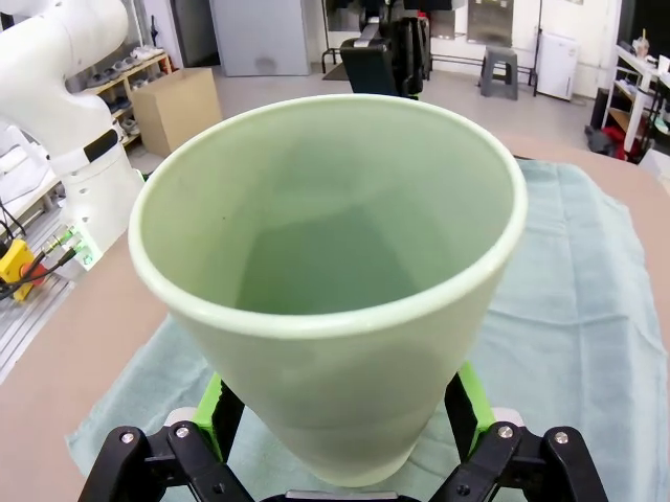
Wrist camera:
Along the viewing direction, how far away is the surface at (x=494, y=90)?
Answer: approximately 2.817 metres
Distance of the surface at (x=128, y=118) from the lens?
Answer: approximately 2.502 metres
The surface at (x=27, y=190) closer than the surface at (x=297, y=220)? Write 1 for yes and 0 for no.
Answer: 0
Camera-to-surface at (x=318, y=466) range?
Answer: approximately 0.124 metres
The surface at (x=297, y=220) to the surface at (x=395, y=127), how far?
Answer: approximately 0.044 metres
